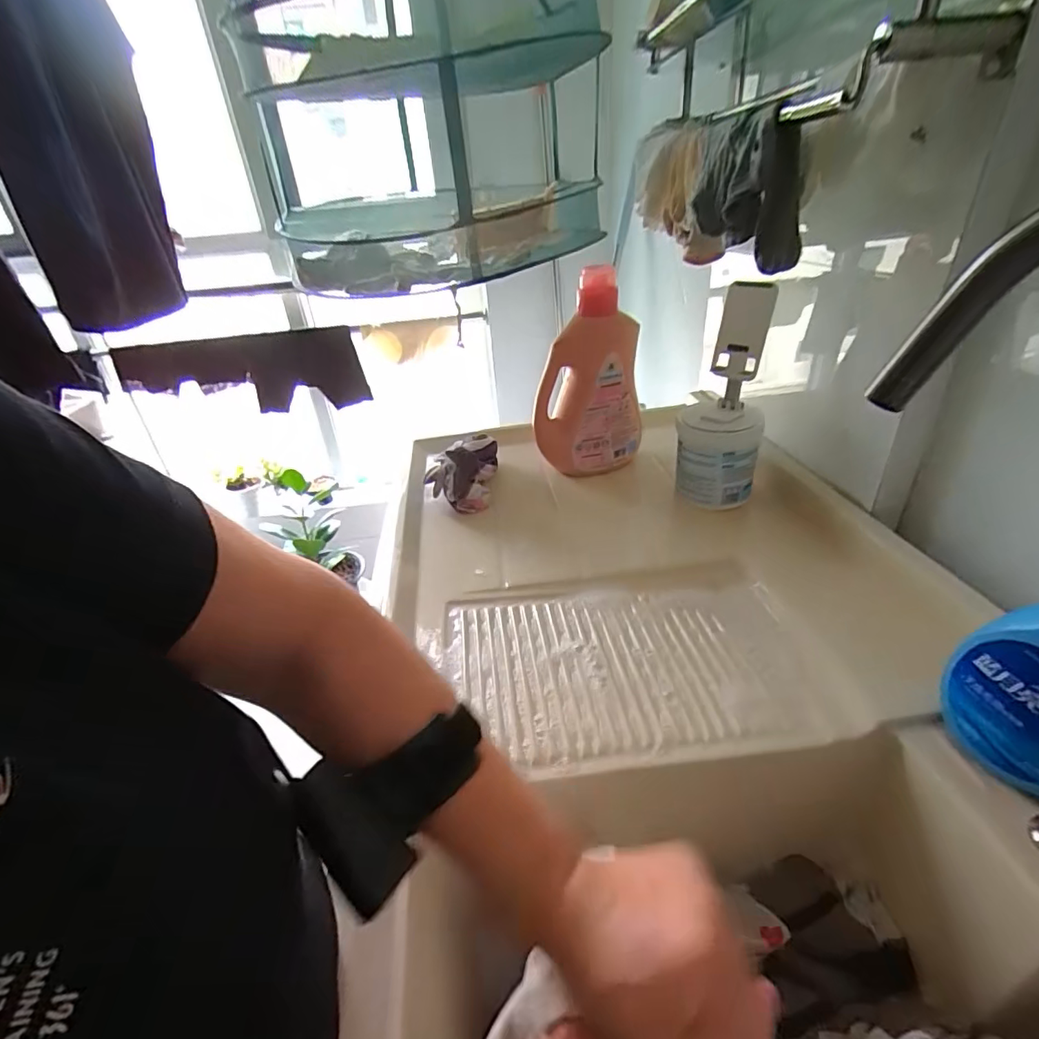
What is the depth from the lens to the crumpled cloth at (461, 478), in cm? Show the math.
Opposite edges: (468, 436), (468, 513)
Actual span across the line of sight ≈ 12.3 cm
Span in pixels = 513 − 436 = 77 px
Focal length ≈ 520 px
Distance from the camera = focal length × actual span ÷ span in pixels = 520 × 12.3 ÷ 77 = 83.1 cm
